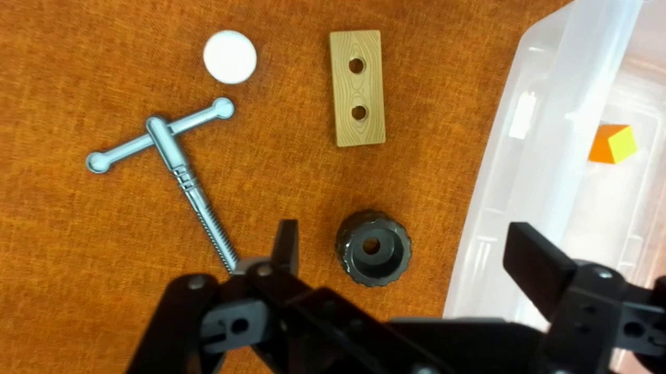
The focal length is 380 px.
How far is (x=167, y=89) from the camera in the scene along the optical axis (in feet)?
0.90

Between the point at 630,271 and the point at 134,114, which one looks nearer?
the point at 134,114

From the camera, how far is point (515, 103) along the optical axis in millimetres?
320

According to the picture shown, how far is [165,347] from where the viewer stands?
8.4 centimetres

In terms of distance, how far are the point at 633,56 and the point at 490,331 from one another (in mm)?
322

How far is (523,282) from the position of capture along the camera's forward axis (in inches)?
5.76

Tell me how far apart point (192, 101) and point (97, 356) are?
20.8 cm

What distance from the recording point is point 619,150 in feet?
1.03

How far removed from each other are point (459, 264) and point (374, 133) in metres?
0.14

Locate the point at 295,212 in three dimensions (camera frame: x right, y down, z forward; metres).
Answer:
(-0.030, 0.019, 0.304)

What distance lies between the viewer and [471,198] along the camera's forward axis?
1.086 feet

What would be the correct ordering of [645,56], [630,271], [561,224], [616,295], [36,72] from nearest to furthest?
[616,295]
[561,224]
[36,72]
[645,56]
[630,271]

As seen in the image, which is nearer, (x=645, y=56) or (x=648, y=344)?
(x=648, y=344)

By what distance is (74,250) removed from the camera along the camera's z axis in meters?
0.28

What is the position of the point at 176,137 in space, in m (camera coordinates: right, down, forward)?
(-0.113, -0.037, 0.274)

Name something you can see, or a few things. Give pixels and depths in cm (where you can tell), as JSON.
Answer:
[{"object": "orange-and-yellow block", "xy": [614, 144], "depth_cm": 31.1}, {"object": "translucent storage box", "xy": [520, 176]}, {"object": "black nut", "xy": [387, 248], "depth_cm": 31.4}, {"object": "tan wood-grained block", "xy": [358, 88], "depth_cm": 28.8}, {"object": "metal T-handled screw", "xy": [190, 182], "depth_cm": 27.3}]

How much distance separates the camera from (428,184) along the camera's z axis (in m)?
0.32

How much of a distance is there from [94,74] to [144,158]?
0.07m
